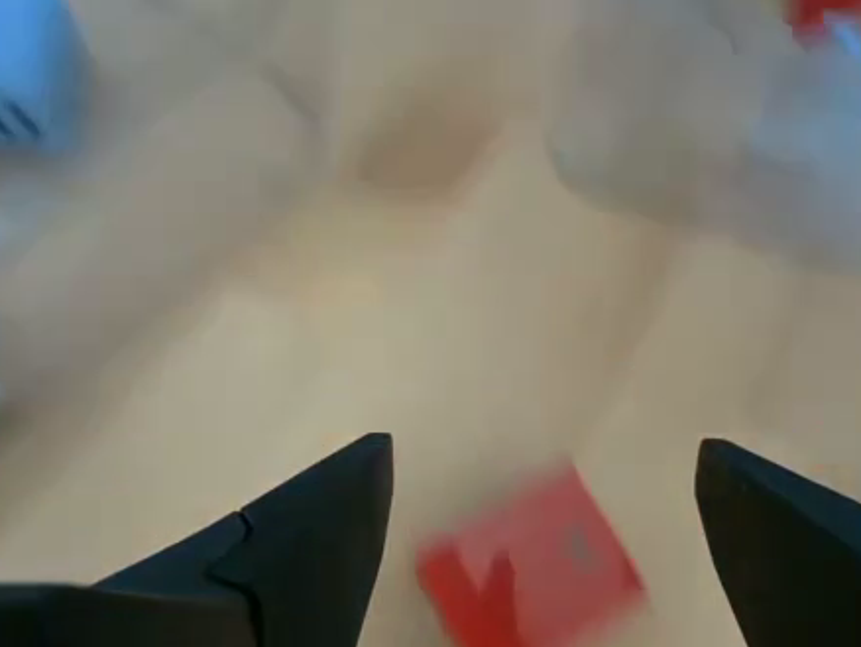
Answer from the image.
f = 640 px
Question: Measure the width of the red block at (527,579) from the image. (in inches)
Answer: 2.2 in

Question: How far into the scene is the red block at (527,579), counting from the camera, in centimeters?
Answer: 18.2 cm

